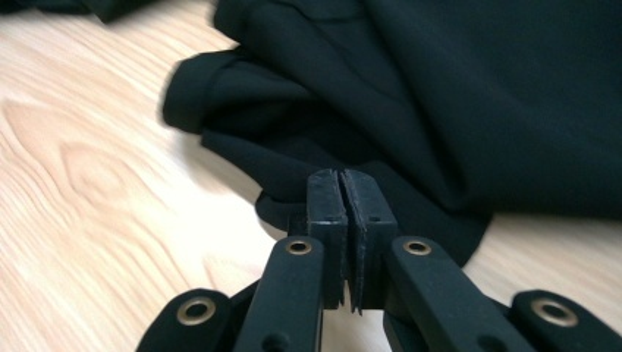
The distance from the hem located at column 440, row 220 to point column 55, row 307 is 150 mm.
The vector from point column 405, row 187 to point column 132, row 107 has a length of 147 mm.
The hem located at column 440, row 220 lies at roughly 119 mm from the camera.
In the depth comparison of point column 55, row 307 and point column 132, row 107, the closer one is point column 55, row 307.
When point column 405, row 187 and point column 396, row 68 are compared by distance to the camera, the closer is point column 405, row 187.
